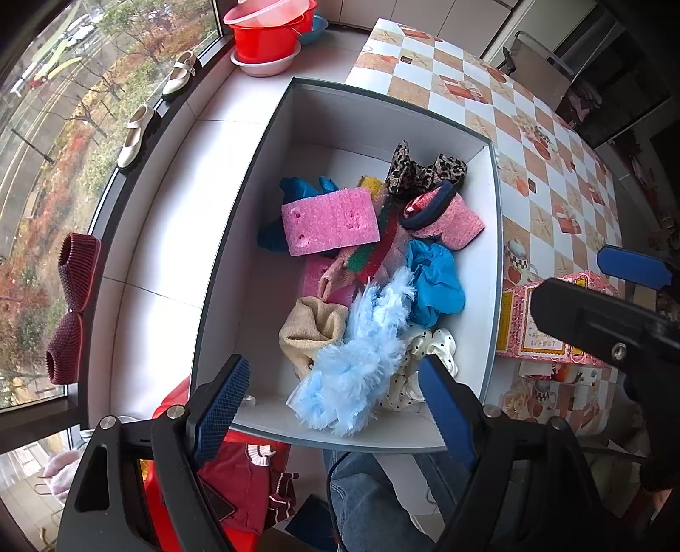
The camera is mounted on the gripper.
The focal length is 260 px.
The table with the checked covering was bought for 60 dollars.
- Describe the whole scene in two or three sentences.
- A large open grey bin holding a jumble of soft, colourful items sits in a tiled room, with gripper fingers reaching in from the edges of the view. On the left, shoes and a dark red bow-shaped item rest along a window ledge overlooking trees and a road. On the right is a table with a checked, food-themed covering, and red basins stand in the background.
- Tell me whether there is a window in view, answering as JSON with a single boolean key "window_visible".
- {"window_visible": true}
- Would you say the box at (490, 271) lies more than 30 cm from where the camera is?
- No
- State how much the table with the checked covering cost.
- The table cost 60 dollars.
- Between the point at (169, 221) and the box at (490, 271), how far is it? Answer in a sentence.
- The vector from the box at (490, 271) to the point at (169, 221) has a length of 94.6 cm.
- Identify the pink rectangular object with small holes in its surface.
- It looks like a pink sponge.
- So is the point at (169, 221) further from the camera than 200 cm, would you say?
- No
